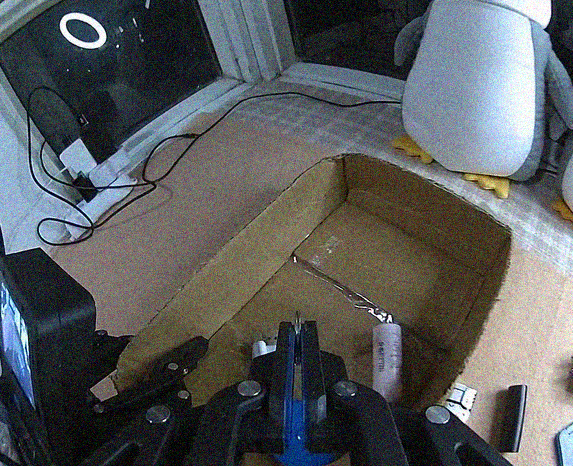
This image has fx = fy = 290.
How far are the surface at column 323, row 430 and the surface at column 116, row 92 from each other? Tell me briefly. Close to 55.6 cm.
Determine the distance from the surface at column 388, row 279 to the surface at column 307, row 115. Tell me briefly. Roughly 29.8 cm in a straight line.
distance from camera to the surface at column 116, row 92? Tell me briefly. About 41.1 cm.
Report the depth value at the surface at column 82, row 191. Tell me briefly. About 35.5 cm.
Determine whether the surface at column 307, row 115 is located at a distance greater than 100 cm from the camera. No
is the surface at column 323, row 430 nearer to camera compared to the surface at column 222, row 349 Yes
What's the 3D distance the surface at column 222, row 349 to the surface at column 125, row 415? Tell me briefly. Around 10.4 cm, point to point.
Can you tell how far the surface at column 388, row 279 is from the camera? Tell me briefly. Around 22.6 cm.
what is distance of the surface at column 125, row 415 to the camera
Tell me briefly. The surface at column 125, row 415 sits about 12.4 cm away.
